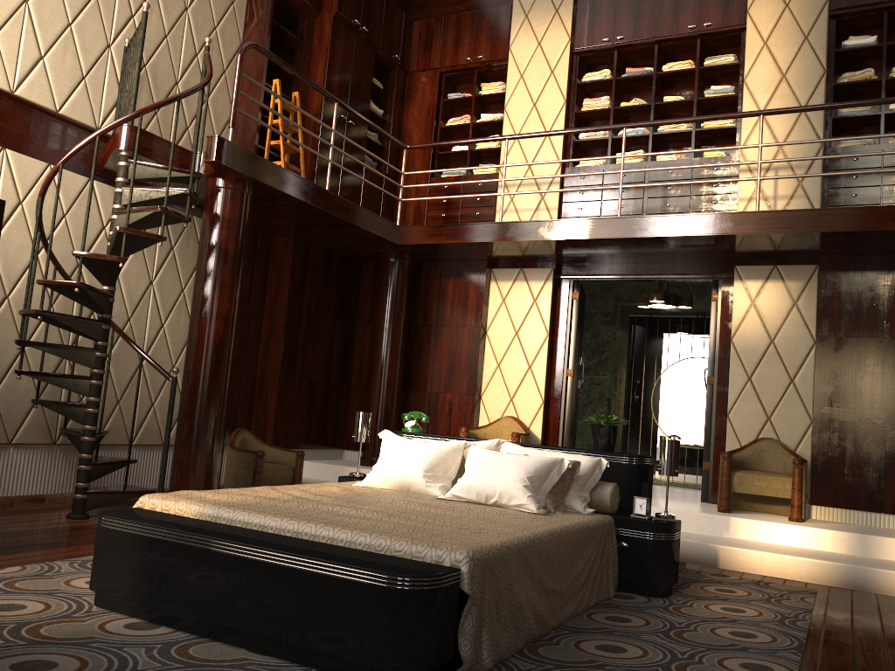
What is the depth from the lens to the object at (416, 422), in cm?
481.2
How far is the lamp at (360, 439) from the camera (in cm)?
467.9
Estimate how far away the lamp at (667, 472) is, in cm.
386.8
